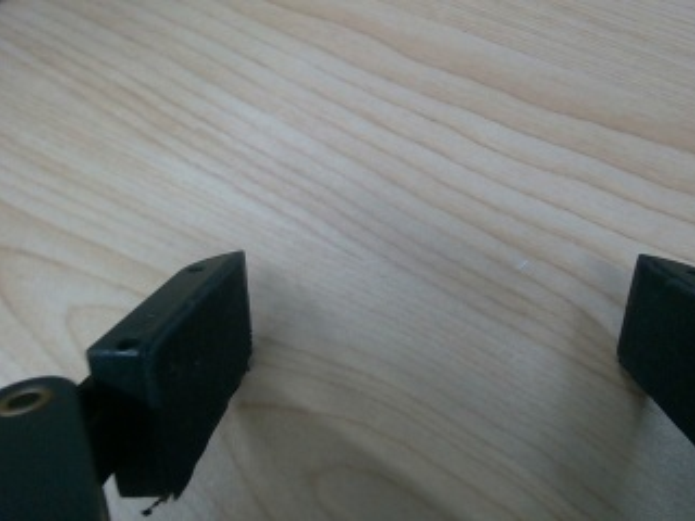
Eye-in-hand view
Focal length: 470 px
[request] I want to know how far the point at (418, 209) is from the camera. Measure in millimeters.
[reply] ~118 millimeters
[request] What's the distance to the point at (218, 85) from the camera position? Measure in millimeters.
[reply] ~144 millimeters
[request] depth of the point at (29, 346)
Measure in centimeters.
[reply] ~11.1 centimeters
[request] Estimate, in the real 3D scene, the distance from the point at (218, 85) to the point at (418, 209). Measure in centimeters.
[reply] ~7.3 centimeters
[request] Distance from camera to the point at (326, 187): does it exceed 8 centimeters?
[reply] yes
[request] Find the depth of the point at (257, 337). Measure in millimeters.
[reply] ~107 millimeters
